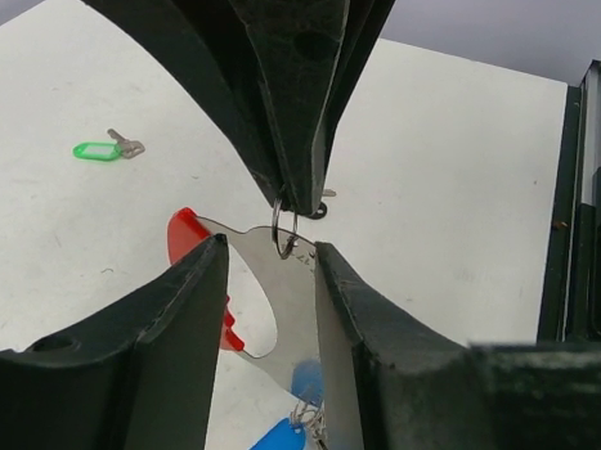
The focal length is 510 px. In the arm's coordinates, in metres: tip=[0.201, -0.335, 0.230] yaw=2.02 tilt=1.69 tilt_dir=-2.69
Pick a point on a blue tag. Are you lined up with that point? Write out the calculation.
Blue tag: pixel (281, 445)
Spot straight below the gripper: (268, 251)
Error right in the image: about 0.006 m
Error up in the image: about 0.020 m (measured in the arm's xy plane; from this camera angle, the point appears below the landing spot)
Image right, in the arm's axes = (cos(yaw), sin(yaw)) = (cos(2.02), sin(2.02)) = (-0.434, 0.901)
Image up, in the arm's axes = (-sin(yaw), cos(yaw)) = (-0.901, -0.434)
Move = error right * image right + error up * image up = 0.006 * (-0.434, 0.901) + 0.020 * (-0.901, -0.434) = (-0.021, -0.003) m
New position = tip + move = (0.201, -0.335) + (-0.021, -0.003) = (0.180, -0.338) m
Length of the move = sqrt((-0.021)^2 + (-0.003)^2) = 0.021 m
Lined up (within 0.02 m)? 0.021 >= 0.02, so no
